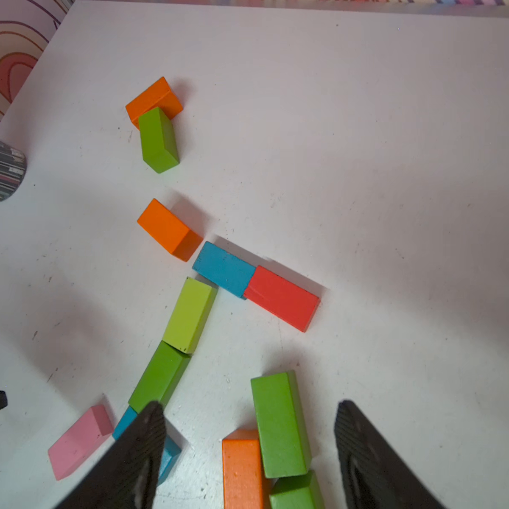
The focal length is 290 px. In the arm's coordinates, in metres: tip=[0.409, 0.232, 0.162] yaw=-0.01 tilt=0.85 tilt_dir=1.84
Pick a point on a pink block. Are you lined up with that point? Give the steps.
Pink block: pixel (75, 446)
Going straight down, the gripper lands at: (308, 386)
Offset right in the picture ≈ -0.215 m
Offset up in the picture ≈ -0.054 m
Picture right, in the arm's axes = (cos(yaw), sin(yaw)) = (cos(-0.01), sin(-0.01)) = (1.000, -0.010)
Picture up, in the arm's axes = (-sin(yaw), cos(yaw)) = (0.010, 1.000)
Move = offset right × picture right + offset up × picture up = -0.215 × (1.000, -0.010) + (-0.054) × (0.010, 1.000) = (-0.216, -0.052) m
Goal = tip + move = (0.409, 0.232) + (-0.216, -0.052) = (0.193, 0.180) m
Length of the move = √((-0.216)² + (-0.052)²) = 0.222 m
Lined up (within 0.02 m)? 0.222 ≥ 0.02, so no
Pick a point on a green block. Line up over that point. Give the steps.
Green block: pixel (279, 412)
Going straight down, the gripper lands at: (308, 386)
Offset right in the picture ≈ -0.019 m
Offset up in the picture ≈ -0.015 m
Picture right, in the arm's axes = (cos(yaw), sin(yaw)) = (cos(-0.01), sin(-0.01)) = (1.000, -0.010)
Picture up, in the arm's axes = (-sin(yaw), cos(yaw)) = (0.010, 1.000)
Move = offset right × picture right + offset up × picture up = -0.019 × (1.000, -0.010) + (-0.015) × (0.010, 1.000) = (-0.019, -0.015) m
Goal = tip + move = (0.409, 0.232) + (-0.019, -0.015) = (0.390, 0.217) m
Length of the move = √((-0.019)² + (-0.015)²) = 0.024 m
Lined up already (within 0.02 m)? 0.024 ≥ 0.02, so no
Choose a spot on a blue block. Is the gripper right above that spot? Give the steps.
Blue block: pixel (222, 267)
Going straight down, the gripper lands at: (308, 386)
Offset right in the picture ≈ -0.074 m
Offset up in the picture ≈ 0.093 m
Picture right, in the arm's axes = (cos(yaw), sin(yaw)) = (cos(-0.01), sin(-0.01)) = (1.000, -0.010)
Picture up, in the arm's axes = (-sin(yaw), cos(yaw)) = (0.010, 1.000)
Move = offset right × picture right + offset up × picture up = -0.074 × (1.000, -0.010) + 0.093 × (0.010, 1.000) = (-0.073, 0.094) m
Goal = tip + move = (0.409, 0.232) + (-0.073, 0.094) = (0.336, 0.326) m
Length of the move = √((-0.073)² + 0.094²) = 0.119 m
Lined up (within 0.02 m)? 0.119 ≥ 0.02, so no
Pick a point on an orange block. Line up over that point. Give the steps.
Orange block: pixel (157, 219)
Going straight down, the gripper lands at: (308, 386)
Offset right in the picture ≈ -0.139 m
Offset up in the picture ≈ 0.141 m
Picture right, in the arm's axes = (cos(yaw), sin(yaw)) = (cos(-0.01), sin(-0.01)) = (1.000, -0.010)
Picture up, in the arm's axes = (-sin(yaw), cos(yaw)) = (0.010, 1.000)
Move = offset right × picture right + offset up × picture up = -0.139 × (1.000, -0.010) + 0.141 × (0.010, 1.000) = (-0.138, 0.142) m
Goal = tip + move = (0.409, 0.232) + (-0.138, 0.142) = (0.271, 0.374) m
Length of the move = √((-0.138)² + 0.142²) = 0.198 m
Lined up already (within 0.02 m)? 0.198 ≥ 0.02, so no
